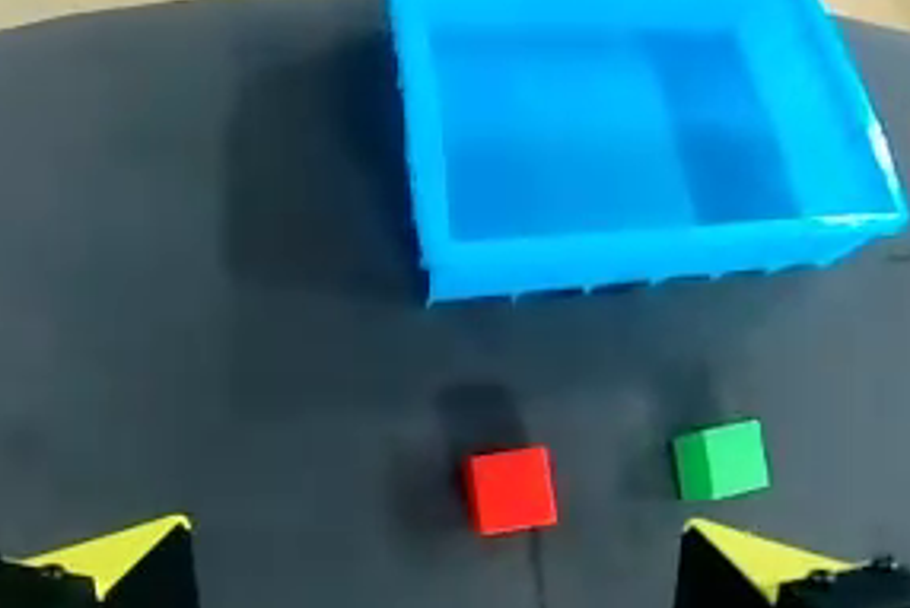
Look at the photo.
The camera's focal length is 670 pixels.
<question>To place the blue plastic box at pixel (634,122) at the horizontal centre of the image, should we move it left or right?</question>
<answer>left</answer>
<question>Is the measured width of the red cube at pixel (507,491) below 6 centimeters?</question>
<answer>Yes.</answer>
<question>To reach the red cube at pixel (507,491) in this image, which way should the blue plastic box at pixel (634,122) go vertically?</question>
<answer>down</answer>
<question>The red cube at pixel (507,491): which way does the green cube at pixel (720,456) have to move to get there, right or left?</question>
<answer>left</answer>
